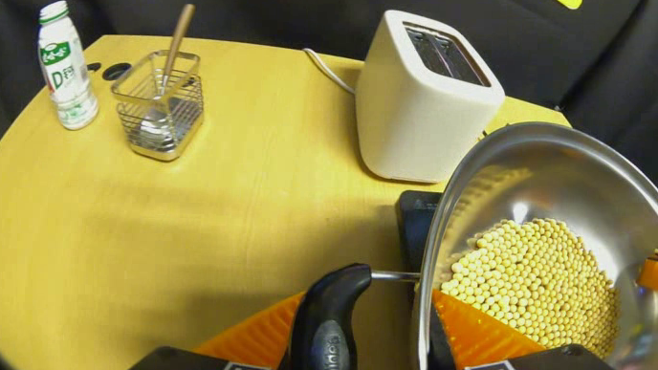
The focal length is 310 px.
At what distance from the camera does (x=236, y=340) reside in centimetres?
9.3

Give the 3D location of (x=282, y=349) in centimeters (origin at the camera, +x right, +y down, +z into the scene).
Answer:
(-1.8, 6.4, 9.0)

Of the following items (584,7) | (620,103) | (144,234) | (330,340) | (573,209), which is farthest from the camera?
(620,103)

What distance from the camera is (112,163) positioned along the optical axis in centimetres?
30.5

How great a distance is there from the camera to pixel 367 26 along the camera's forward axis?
0.572 m

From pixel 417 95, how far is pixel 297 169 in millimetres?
171

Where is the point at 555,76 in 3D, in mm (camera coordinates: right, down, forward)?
(686, -364, 691)

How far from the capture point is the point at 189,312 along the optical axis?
0.233 meters

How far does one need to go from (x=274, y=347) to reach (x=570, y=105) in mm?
1145

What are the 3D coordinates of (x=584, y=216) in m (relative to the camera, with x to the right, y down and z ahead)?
(0.221, 0.039, 0.199)

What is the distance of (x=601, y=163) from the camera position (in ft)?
0.587

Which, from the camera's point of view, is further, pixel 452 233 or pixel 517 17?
pixel 517 17

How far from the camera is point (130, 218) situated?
27.3 cm

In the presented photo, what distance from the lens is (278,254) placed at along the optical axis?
291 millimetres

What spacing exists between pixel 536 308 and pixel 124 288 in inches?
13.31

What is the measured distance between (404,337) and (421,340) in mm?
197

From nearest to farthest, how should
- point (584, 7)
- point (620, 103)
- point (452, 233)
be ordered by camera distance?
point (452, 233), point (584, 7), point (620, 103)

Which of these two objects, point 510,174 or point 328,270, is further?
point 328,270

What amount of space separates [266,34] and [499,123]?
1.762 ft

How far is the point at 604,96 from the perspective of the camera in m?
0.642

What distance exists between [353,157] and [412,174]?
82 mm

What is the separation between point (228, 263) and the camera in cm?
27.3

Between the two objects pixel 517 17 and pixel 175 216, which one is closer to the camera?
pixel 175 216
